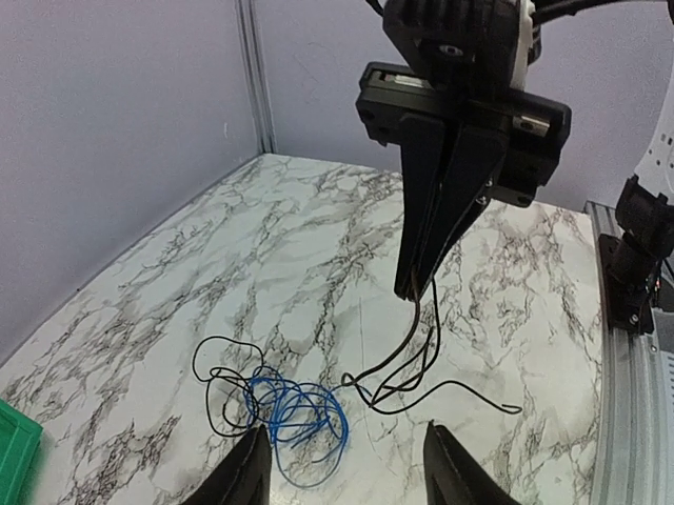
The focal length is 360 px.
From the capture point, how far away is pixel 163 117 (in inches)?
22.11

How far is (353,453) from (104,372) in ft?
0.999

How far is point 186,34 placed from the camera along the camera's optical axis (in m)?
0.535

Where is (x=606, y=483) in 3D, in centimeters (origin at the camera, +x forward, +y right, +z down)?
(21.2, 23.3, 19.8)

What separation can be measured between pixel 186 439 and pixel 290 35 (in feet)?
2.420

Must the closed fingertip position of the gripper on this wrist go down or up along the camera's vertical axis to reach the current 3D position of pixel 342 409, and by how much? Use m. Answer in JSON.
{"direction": "down", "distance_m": 0.085}

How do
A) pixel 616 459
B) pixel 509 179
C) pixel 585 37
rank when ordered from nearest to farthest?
1. pixel 509 179
2. pixel 616 459
3. pixel 585 37

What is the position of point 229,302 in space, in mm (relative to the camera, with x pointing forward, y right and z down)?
(427, -143, 53)

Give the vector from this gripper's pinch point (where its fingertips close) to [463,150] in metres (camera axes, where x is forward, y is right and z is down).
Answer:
(0.040, 0.047, -0.097)

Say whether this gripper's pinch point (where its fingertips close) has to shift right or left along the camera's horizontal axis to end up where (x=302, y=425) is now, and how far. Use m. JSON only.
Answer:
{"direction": "left", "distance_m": 0.038}

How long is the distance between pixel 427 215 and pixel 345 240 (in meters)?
0.365

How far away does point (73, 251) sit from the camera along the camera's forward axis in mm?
468

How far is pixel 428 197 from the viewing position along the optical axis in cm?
14.2

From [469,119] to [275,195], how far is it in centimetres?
53.0

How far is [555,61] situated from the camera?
45.1 cm

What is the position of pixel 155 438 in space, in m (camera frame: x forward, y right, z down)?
(0.286, -0.185, 0.175)

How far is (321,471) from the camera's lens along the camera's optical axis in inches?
10.35

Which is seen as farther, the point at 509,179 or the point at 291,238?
the point at 291,238

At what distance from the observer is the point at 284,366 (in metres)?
0.350

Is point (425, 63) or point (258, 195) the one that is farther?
point (258, 195)

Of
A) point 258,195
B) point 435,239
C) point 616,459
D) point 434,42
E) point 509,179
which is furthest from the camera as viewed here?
point 258,195

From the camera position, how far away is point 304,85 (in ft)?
2.314

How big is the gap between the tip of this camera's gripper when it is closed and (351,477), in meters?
0.208

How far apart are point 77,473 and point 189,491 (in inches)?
5.37

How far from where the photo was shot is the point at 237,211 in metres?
0.595

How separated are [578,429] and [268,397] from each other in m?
0.303

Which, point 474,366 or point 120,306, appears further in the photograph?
point 120,306
